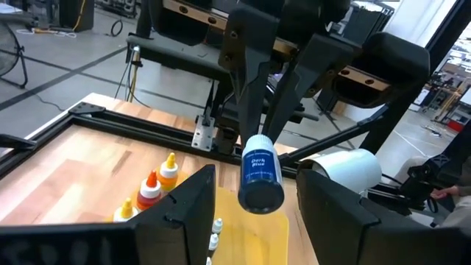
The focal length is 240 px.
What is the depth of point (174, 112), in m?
2.524
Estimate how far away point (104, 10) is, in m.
5.158
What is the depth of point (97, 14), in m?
4.981
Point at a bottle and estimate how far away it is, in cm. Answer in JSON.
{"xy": [260, 195], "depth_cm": 9.3}
